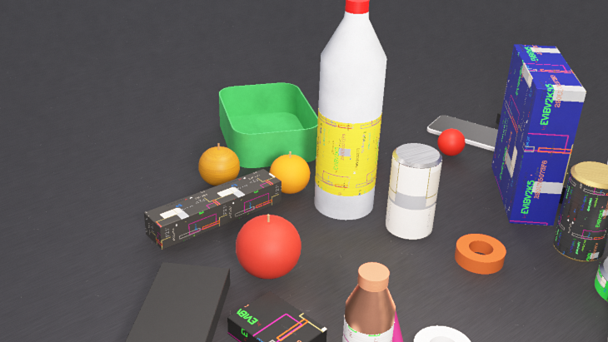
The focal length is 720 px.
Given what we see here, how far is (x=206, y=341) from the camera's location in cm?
77.5

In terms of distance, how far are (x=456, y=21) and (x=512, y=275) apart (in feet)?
3.463

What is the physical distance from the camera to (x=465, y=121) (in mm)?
1308

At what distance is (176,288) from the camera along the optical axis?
84.8cm

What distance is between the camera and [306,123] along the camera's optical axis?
1251mm

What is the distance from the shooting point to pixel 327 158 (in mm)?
995

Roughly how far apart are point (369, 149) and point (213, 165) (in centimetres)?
24.0

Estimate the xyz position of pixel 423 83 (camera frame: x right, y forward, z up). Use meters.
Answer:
(0.247, 1.479, 0.181)

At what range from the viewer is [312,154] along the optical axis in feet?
3.857

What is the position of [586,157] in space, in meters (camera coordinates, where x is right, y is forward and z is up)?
(0.480, 1.219, 0.023)

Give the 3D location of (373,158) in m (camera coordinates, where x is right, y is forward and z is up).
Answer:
(0.097, 1.002, 0.018)

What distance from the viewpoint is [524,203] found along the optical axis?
3.343ft

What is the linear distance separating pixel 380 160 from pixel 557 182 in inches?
11.76

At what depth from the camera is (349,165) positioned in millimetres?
987

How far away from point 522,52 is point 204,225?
52.5 centimetres

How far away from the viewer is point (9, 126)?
125.6 centimetres
